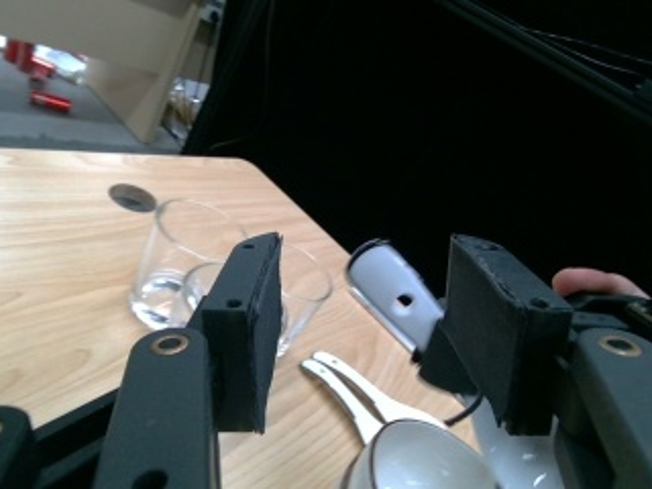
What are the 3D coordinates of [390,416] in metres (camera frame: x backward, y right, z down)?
(-0.387, 0.056, 0.151)

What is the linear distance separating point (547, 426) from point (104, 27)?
6.042 feet

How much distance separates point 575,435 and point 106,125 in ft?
7.243

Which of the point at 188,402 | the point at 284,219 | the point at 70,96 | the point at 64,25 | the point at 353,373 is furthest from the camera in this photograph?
the point at 70,96

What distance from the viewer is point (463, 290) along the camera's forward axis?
0.321 feet

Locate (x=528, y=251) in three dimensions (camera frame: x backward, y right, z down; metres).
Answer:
(-1.169, 0.536, 0.019)

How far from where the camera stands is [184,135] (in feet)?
7.231

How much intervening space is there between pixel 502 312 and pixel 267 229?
1.629 ft

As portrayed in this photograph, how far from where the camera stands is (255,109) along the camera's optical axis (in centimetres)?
155.3

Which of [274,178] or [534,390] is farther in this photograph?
[274,178]

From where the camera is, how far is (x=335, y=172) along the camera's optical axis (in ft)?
4.764

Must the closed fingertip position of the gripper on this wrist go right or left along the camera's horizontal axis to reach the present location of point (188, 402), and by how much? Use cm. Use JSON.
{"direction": "left", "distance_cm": 2.7}

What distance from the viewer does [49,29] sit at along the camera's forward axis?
4.622ft

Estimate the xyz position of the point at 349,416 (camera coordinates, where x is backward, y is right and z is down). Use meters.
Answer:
(-0.377, 0.020, 0.147)

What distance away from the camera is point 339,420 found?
1.206 ft

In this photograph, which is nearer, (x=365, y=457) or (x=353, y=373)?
(x=365, y=457)

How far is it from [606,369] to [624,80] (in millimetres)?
1287

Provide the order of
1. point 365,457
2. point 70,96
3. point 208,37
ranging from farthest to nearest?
1. point 70,96
2. point 208,37
3. point 365,457

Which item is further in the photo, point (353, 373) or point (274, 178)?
point (274, 178)

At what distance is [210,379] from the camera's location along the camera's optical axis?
2.57 inches

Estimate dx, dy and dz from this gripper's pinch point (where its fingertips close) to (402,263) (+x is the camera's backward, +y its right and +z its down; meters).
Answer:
(-0.024, 0.013, 0.000)

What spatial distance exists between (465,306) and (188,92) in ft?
7.124

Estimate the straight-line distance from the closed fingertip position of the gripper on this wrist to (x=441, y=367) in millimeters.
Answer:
50

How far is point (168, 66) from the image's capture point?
71.22 inches

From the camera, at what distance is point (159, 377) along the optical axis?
6.0cm

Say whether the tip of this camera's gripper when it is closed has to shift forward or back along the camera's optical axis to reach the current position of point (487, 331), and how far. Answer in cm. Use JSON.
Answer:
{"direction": "back", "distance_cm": 2.7}

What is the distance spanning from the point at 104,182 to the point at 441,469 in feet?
1.351
